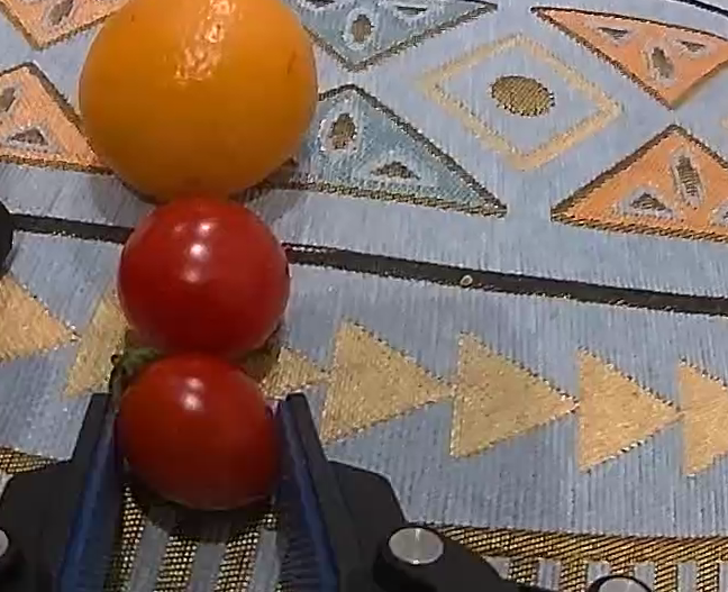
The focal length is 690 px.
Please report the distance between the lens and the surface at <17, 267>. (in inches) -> Roughly 6 in
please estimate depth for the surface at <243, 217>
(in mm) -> Roughly 130 mm
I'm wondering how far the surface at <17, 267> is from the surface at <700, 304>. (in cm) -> Roughly 17 cm
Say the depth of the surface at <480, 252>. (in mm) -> Roughly 163 mm
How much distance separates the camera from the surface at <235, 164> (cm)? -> Roughly 15 cm
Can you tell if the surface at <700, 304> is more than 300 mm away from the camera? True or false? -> False
